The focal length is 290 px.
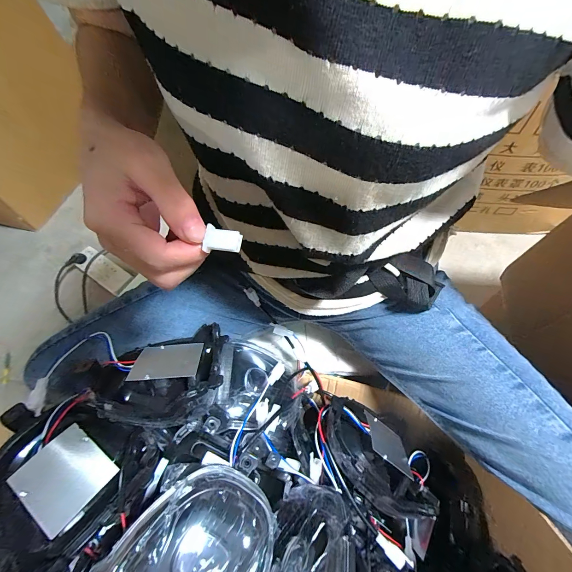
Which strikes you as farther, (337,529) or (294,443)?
(294,443)

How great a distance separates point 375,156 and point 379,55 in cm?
4.2

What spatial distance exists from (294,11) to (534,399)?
1.226 feet

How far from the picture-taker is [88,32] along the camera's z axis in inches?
10.17

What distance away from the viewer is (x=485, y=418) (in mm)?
306

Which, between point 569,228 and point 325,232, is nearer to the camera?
point 325,232

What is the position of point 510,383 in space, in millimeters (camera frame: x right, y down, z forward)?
(233, 101, 305)

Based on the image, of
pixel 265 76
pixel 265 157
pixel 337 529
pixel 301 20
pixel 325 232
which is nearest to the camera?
pixel 301 20

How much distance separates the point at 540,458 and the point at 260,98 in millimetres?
379

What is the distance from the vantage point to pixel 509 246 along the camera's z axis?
2.796 feet

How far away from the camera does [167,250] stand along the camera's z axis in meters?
0.16

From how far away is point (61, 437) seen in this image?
28.8 centimetres

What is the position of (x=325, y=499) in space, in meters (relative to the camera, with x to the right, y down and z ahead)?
(0.039, 0.207, 0.287)

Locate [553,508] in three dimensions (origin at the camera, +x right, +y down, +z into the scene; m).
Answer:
(0.238, 0.198, 0.262)

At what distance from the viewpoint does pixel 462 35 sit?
0.402ft

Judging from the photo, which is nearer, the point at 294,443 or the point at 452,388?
the point at 452,388

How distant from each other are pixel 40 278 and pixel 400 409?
1.08 metres

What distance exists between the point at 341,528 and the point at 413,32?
0.35 meters

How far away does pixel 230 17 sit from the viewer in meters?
0.14

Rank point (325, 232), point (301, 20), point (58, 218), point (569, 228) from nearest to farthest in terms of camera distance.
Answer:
point (301, 20) < point (325, 232) < point (569, 228) < point (58, 218)

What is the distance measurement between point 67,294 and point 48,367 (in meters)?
0.75

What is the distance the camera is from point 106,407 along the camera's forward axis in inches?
11.44

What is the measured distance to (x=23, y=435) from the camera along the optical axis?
296 millimetres
